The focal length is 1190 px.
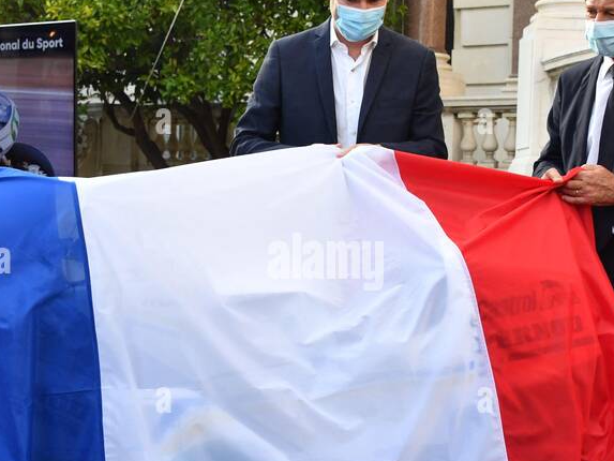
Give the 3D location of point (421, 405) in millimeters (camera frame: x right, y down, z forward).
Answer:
(350, 534, 3590)

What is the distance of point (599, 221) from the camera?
4.35 meters

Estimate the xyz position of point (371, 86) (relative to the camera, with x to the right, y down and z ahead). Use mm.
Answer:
(251, -558, 4671)

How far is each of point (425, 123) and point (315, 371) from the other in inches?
59.7

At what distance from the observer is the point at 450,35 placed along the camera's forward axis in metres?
16.7

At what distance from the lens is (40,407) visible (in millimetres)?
3546

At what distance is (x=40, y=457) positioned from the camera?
3.52 m

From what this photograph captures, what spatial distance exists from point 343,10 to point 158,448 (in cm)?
193

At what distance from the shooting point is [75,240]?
3700 millimetres

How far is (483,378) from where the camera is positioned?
3.66 metres

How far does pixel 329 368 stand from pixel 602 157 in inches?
63.9

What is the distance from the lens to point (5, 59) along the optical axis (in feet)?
29.7

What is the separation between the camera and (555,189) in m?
4.21

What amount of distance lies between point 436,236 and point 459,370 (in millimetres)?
472

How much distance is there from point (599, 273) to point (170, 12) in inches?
366

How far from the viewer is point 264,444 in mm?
3489

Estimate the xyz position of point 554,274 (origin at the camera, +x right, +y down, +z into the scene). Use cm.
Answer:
(81, 15, 388)

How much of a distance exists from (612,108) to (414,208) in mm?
1093
